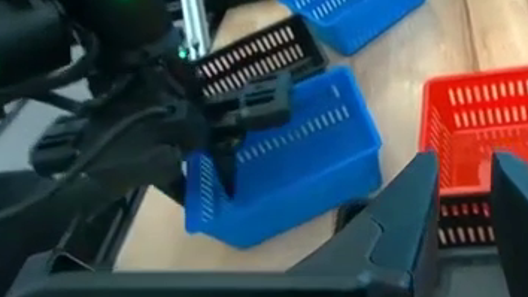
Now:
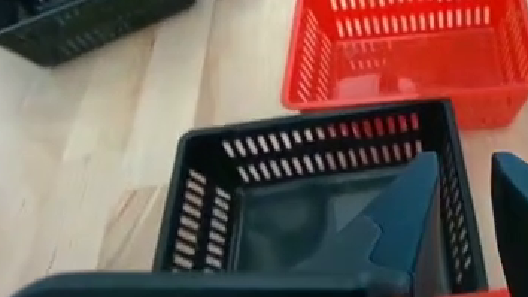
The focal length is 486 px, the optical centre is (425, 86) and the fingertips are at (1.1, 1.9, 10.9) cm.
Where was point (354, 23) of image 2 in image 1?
[470, 115]
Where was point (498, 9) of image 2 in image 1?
out of view
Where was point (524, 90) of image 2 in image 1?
out of view
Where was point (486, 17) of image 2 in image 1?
out of view
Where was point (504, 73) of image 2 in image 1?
out of view
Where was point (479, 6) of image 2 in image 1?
out of view
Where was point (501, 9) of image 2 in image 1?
out of view
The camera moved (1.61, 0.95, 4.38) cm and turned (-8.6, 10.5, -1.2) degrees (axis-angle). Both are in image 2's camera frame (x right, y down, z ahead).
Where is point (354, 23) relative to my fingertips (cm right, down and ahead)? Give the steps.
In image 1: (470, 115)
Lens distortion: small
Without the rotation = (470, 115) rotated by (8.6, -10.5, 1.2) degrees = (381, 42)
Parallax in x = 381 - 354 = 27 px
Pixels from centre = 381 - 425 = -44 px
Depth = (focal length * move right - pixels from centre * move ahead) / parallax = (486 * 1.61 - (-44) * 4.38) / 27 = (782.46 - (-192.72)) / 27 = 975.18 / 27 = 36.1 cm
Right of the camera = (x - centre x) * depth / focal length = (354 - 425) * 36.1 / 486 = -5.3 cm
Down from the camera = (y - centre y) * depth / focal length = (23 - 86) * 36.1 / 486 = -4.7 cm
From the fingertips = (right, down, depth) - fingertips = (-5.3, -4.7, 36.1) - (1.1, 1.9, 10.9) = (-6.4, -6.6, 25.2) cm
Between the fingers? no
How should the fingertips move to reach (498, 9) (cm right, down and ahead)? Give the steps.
In image 1: out of view, so can't triangulate
Estimated depth ≈ 35.3 cm
Right of the camera = (x - centre x) * depth / focal length = (498 - 425) * 35.3 / 486 = 5.3 cm
Down from the camera = (y - centre y) * depth / focal length = (9 - 86) * 35.3 / 486 = -5.6 cm
From the fingertips = (right, down, depth) - fingertips = (5.3, -5.6, 35.3) - (1.1, 1.9, 10.9) = (4.2, -7.5, 24.4) cm
Between the fingers? no
